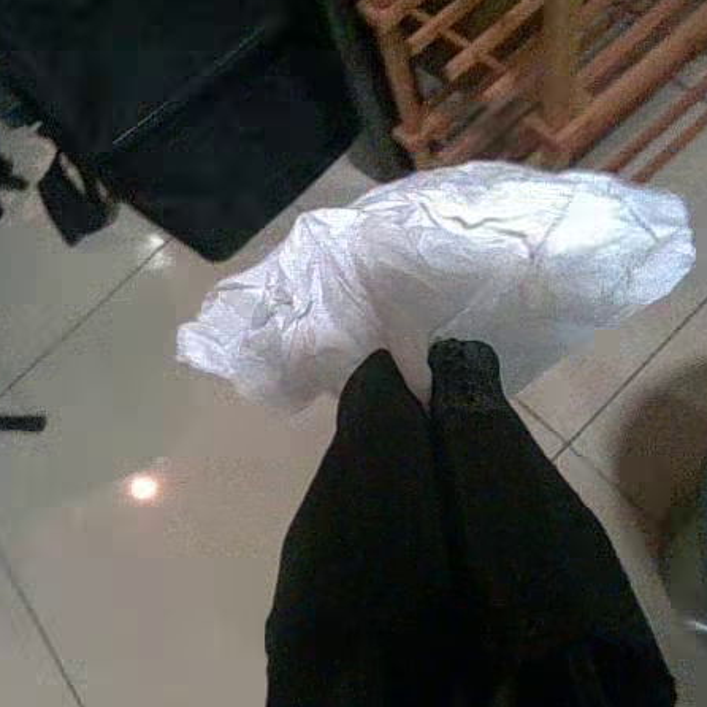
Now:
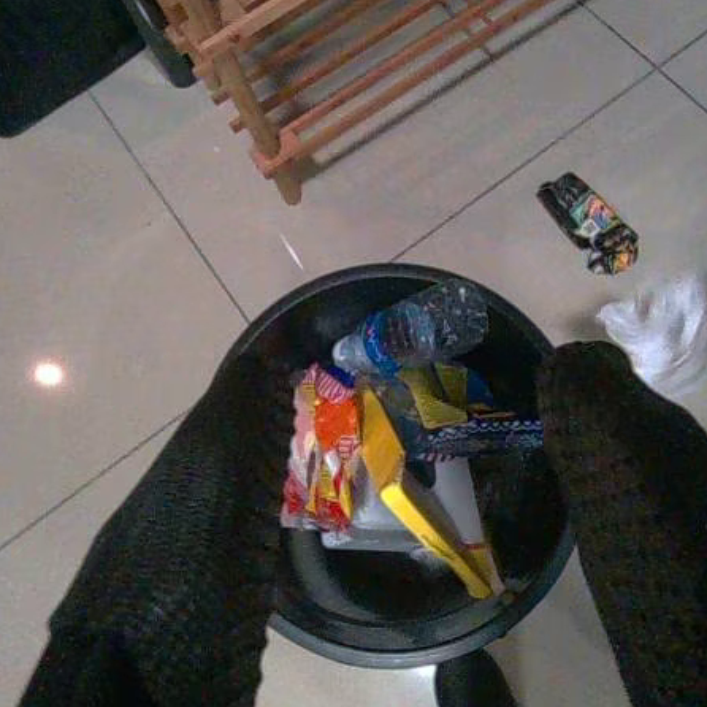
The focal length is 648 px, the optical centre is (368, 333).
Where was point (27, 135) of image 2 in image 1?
[237, 257]
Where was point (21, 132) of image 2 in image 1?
[231, 255]
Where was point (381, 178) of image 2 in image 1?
hidden
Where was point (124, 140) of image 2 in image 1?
hidden
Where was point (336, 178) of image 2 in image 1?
hidden
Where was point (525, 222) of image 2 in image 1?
out of view
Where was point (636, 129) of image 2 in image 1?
out of view
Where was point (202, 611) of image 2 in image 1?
on the gripper
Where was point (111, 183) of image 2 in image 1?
hidden
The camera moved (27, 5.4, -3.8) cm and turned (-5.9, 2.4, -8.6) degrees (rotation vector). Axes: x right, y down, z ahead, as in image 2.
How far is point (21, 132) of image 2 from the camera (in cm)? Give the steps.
Match in image 1: (231, 255)
Lens distortion: small
With the camera's turn undone = (231, 255) rotated by (5.9, -2.4, 8.6) degrees = (218, 163)
Parallax in x = 218 − 21 = 197 px
Pixels from centre = 218 − 368 = -150 px
Depth = (focal length × move right − pixels from centre × move ahead) ÷ parallax = (648 × 27 − (-150) × (-3.8)) ÷ 197 = (17496 − 570) ÷ 197 = 16926 ÷ 197 = 85.9 cm
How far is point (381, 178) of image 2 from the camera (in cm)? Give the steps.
Match in image 1: hidden, so can't triangulate
Depth ≈ 74.6 cm
